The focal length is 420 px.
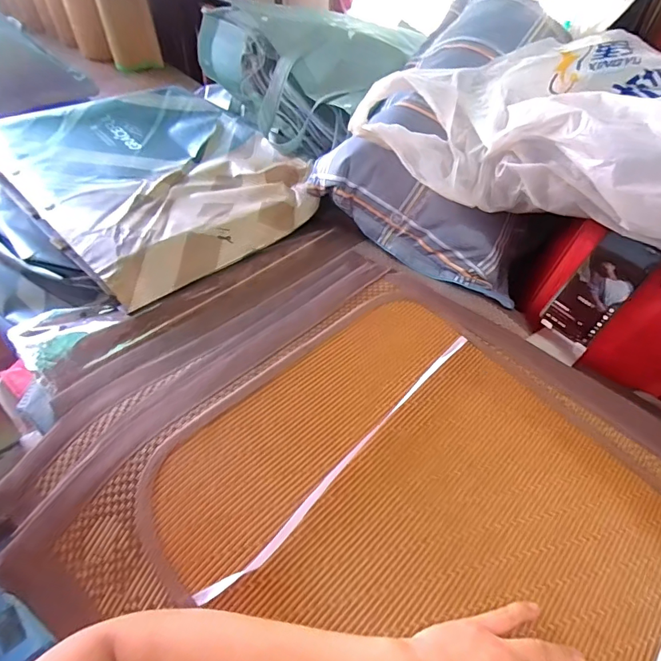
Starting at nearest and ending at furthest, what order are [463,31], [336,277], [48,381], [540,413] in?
[540,413] → [48,381] → [336,277] → [463,31]

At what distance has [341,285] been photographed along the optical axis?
0.591 metres

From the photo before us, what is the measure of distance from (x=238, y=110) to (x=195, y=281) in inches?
20.36

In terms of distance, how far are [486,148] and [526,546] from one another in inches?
17.90

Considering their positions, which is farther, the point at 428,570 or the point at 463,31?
the point at 463,31

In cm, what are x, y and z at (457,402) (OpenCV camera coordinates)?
(14.2, 7.9, 45.7)

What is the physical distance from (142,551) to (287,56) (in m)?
0.769

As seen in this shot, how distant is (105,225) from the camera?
2.052 ft

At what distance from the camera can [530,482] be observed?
40.5cm

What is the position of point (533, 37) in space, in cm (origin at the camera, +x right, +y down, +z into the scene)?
(35.0, -50.3, 68.6)

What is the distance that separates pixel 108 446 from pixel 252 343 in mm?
176

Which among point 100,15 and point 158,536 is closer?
point 158,536

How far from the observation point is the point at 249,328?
544 millimetres

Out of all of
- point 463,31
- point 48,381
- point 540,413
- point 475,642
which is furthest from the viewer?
point 463,31

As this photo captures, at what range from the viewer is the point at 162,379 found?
0.485m

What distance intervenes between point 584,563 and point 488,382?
0.193 metres

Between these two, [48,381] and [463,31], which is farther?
[463,31]

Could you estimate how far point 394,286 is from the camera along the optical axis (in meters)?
0.581

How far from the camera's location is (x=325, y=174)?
26.13 inches

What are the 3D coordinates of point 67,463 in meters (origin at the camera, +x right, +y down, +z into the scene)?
(-0.247, 0.126, 0.437)

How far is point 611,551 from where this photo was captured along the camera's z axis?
1.215 feet

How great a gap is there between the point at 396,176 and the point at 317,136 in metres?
0.232

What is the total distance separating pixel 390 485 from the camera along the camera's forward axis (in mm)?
398
